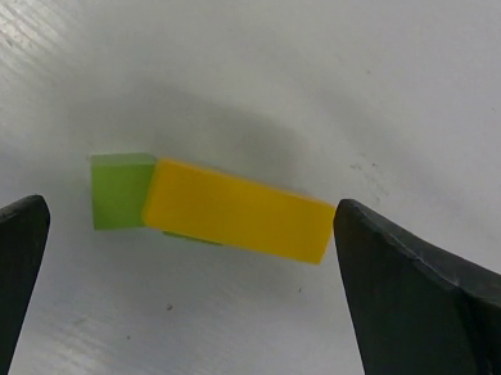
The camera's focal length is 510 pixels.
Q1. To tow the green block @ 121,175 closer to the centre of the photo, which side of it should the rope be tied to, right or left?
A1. Right.

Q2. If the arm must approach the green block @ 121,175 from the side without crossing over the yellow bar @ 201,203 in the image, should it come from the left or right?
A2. Left.

